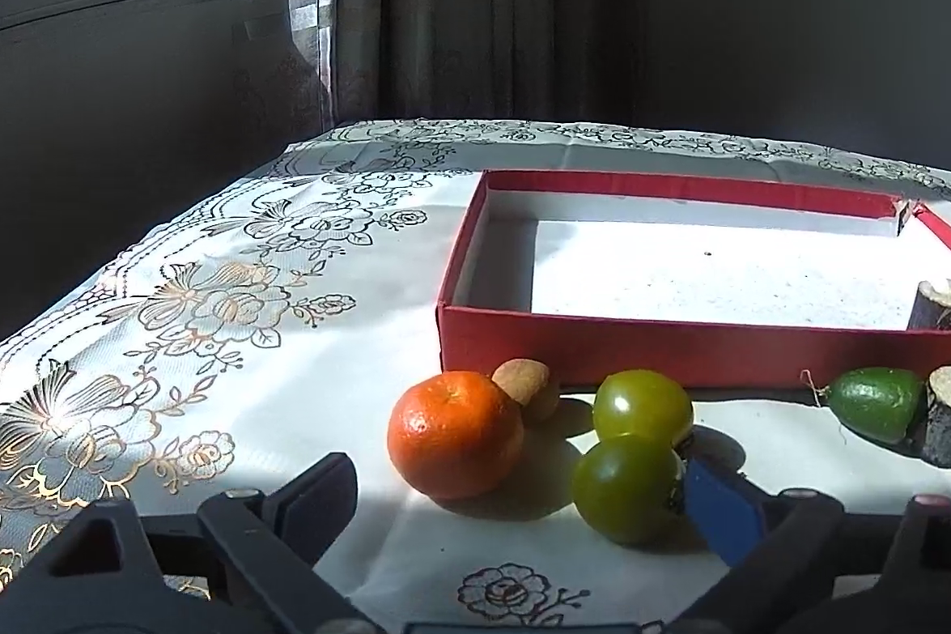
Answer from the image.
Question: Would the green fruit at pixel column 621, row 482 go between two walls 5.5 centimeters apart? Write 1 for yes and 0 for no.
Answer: 1

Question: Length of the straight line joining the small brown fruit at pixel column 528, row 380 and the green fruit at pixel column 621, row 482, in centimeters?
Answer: 6.3 centimeters

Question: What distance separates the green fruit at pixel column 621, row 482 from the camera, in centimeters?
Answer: 16.2 centimeters

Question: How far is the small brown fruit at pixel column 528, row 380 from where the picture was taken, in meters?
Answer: 0.215 meters

